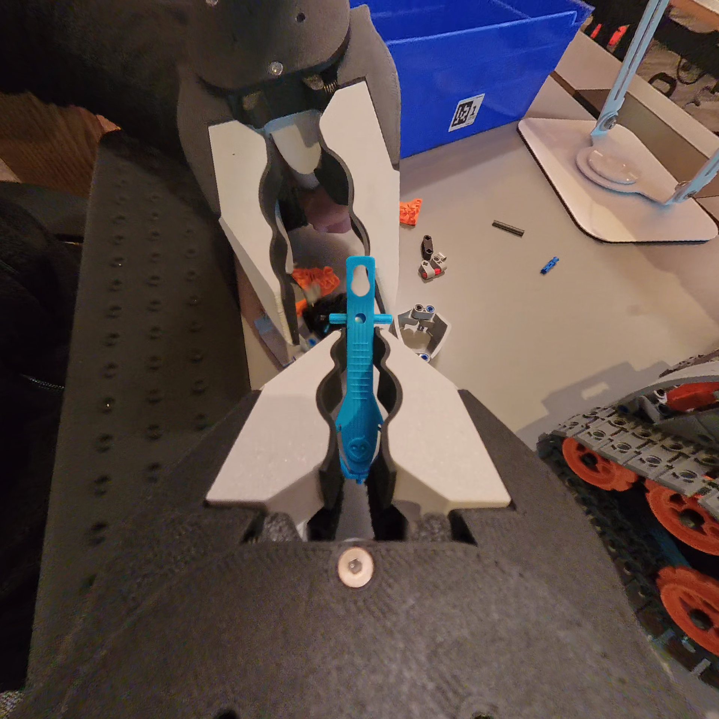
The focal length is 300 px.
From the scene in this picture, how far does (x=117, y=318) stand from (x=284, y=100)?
0.161 meters

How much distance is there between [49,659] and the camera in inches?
4.80

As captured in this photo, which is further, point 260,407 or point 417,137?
point 417,137

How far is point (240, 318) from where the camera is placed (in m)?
0.217

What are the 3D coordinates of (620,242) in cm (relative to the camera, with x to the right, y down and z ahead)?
(26.6, -11.9, 30.8)

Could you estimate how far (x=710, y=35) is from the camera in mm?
1202

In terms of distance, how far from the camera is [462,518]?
61 millimetres

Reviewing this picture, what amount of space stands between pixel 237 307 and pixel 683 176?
0.552m

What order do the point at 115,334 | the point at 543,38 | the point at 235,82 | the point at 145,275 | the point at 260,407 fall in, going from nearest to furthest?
the point at 260,407, the point at 235,82, the point at 115,334, the point at 145,275, the point at 543,38

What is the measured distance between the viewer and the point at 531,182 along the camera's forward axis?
34.2 centimetres

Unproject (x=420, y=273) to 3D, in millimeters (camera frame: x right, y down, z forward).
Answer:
(53, -75, 263)

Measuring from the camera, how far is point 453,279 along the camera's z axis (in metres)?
0.264

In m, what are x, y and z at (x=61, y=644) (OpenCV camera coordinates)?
(-0.123, 0.117, 0.124)

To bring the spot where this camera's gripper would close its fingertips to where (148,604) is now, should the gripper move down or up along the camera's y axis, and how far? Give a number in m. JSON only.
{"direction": "down", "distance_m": 0.051}

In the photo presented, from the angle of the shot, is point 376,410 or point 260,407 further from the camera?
point 376,410

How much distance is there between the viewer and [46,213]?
0.409m

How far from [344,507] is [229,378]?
103 millimetres

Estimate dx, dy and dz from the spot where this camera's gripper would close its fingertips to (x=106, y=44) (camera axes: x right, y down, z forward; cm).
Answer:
(-16.9, -19.5, 4.8)

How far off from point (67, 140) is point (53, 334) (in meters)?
0.537

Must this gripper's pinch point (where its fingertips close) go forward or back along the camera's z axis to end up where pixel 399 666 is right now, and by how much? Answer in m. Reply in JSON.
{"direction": "back", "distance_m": 0.113}

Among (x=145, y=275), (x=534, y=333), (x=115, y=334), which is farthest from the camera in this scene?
(x=534, y=333)

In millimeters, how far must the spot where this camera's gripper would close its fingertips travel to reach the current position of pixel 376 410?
42

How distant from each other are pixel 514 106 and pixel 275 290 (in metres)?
0.433

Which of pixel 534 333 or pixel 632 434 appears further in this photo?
pixel 534 333

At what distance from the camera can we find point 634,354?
0.245 meters

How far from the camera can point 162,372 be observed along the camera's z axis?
0.180 metres

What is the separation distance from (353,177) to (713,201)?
1.620 ft
